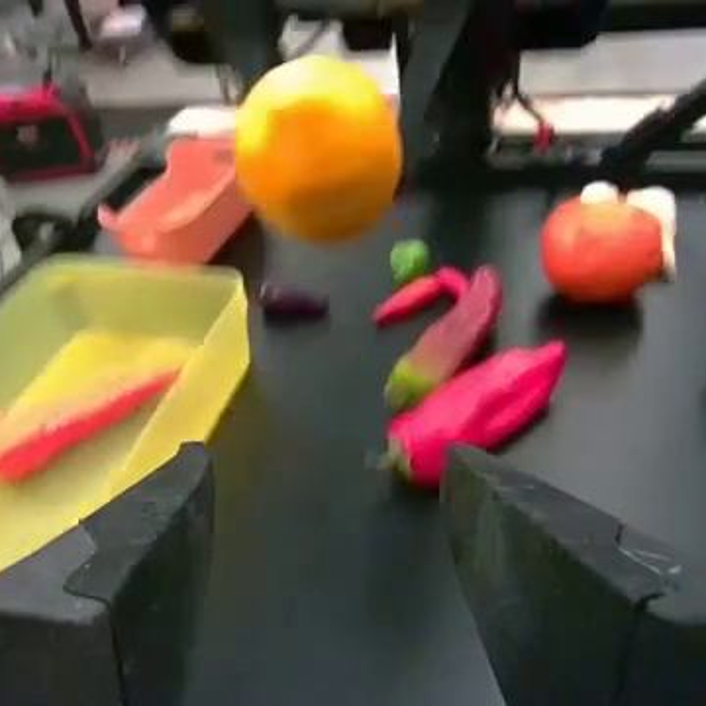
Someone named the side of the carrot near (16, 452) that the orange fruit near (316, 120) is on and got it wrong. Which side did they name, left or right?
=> Left
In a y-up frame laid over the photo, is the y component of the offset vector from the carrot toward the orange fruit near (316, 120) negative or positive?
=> Positive
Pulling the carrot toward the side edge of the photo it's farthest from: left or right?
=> Right
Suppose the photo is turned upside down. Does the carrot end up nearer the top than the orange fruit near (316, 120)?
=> Yes
